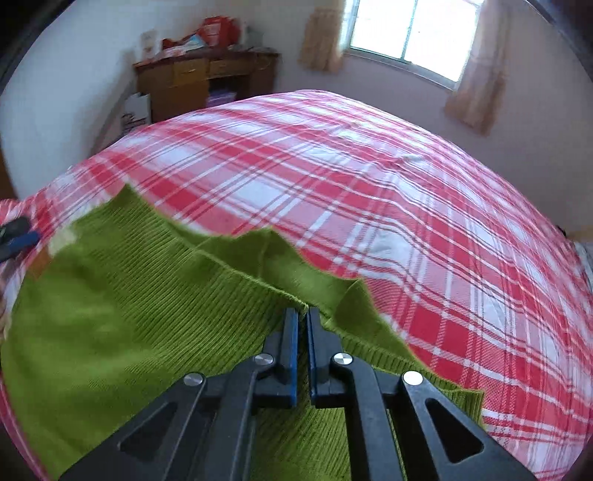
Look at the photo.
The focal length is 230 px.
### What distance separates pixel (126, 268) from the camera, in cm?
Its depth is about 13.6 centimeters.

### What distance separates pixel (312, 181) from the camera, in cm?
Its depth is about 28.2 centimeters.

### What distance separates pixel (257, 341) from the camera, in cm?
Its depth is about 11.7 centimeters.

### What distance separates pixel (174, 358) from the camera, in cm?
Its depth is about 10.4 centimeters.

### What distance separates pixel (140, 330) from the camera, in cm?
Its depth is about 11.3 centimeters.

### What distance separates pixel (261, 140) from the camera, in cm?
Its depth is about 35.0 centimeters.

